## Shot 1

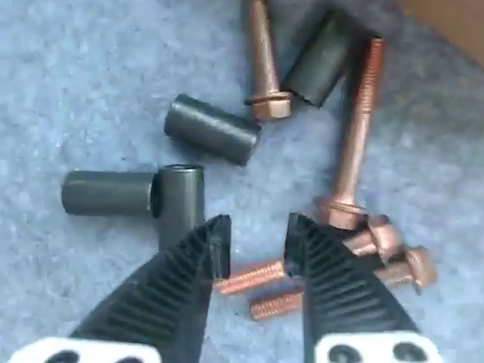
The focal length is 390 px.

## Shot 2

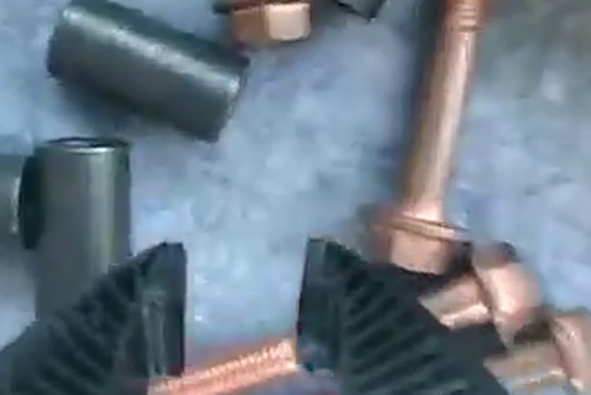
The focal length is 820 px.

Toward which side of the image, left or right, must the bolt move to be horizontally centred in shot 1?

left

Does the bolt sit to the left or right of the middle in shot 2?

right

